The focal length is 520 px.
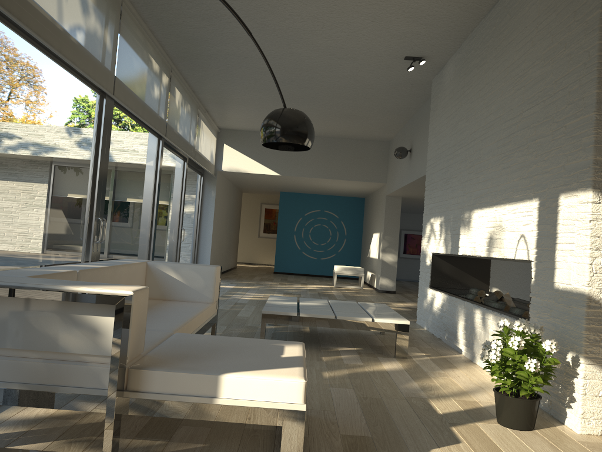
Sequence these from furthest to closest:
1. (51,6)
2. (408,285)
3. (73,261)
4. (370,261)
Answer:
(408,285)
(370,261)
(73,261)
(51,6)

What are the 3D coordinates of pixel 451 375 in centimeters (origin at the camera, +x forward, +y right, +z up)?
(381, 110, -114)

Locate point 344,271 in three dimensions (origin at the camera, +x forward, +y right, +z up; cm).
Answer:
(1095, 92, -109)

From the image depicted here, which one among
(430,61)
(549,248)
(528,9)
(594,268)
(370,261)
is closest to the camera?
(594,268)

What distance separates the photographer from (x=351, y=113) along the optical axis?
8568 mm

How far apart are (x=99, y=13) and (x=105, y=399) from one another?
349 centimetres

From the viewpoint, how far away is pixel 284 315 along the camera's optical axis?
4.29 meters

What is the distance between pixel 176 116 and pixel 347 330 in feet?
12.3

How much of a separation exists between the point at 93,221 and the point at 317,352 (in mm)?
2274

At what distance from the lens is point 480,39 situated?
4798 mm

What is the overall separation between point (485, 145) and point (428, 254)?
1940mm

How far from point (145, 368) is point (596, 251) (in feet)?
7.65

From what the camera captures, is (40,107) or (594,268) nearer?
(594,268)

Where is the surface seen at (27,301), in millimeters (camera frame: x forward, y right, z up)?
(1975, -1037, -309)

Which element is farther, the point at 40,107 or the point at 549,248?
the point at 40,107

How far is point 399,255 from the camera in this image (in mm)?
14966

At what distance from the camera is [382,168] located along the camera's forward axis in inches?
415

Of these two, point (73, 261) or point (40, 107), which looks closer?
point (40, 107)

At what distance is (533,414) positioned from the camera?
8.87 feet

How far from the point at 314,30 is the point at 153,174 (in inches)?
105

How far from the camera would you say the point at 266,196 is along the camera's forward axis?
17802 mm

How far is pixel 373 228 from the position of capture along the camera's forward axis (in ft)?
39.5

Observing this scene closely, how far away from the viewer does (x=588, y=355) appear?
2.74 metres
